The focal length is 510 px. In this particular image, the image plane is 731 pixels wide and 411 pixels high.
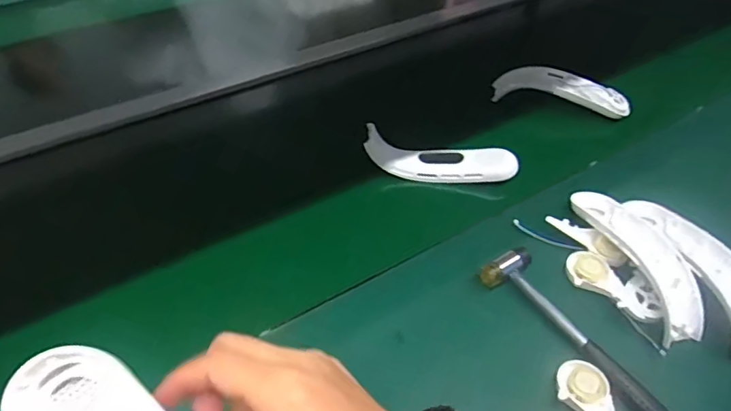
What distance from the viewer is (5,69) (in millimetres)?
2198

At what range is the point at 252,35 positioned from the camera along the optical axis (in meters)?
2.289

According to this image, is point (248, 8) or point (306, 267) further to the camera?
point (248, 8)

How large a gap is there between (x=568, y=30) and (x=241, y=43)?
4.518 feet

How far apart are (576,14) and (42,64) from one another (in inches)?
83.18

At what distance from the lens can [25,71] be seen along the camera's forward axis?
2195 mm

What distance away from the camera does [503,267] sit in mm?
535

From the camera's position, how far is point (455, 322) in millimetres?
515

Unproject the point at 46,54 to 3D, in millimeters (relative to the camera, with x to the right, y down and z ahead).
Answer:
(-1340, -634, 2130)

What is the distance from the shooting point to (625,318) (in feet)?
1.722

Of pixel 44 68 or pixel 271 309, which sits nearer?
pixel 271 309

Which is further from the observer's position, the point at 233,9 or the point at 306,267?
the point at 233,9

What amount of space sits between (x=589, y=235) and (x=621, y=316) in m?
0.095

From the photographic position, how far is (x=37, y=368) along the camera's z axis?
22.4 centimetres

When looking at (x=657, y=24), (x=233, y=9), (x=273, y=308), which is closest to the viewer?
(x=273, y=308)

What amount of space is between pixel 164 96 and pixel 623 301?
26.37 inches

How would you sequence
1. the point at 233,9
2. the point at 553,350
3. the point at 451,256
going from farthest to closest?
the point at 233,9
the point at 451,256
the point at 553,350

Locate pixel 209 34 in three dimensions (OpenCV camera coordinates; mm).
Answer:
(-650, -715, 2118)

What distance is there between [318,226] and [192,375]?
15.64 inches

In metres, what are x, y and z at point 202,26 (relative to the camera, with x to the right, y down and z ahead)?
(-0.663, -0.727, 2.062)

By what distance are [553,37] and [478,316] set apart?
1.361 metres

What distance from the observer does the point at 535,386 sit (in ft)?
1.539

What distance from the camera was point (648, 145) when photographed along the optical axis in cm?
68.7
